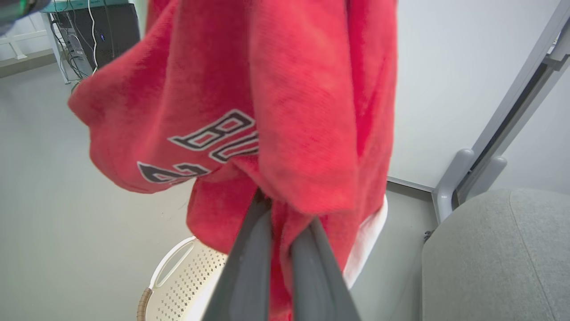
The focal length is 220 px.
lens-to-point at <515, 240> distance: 26.3 cm
distance to the point at <51, 38> minus distance to the point at <52, 228>: 67.0 cm
depth reading for the point at <515, 122>: 48.9 cm
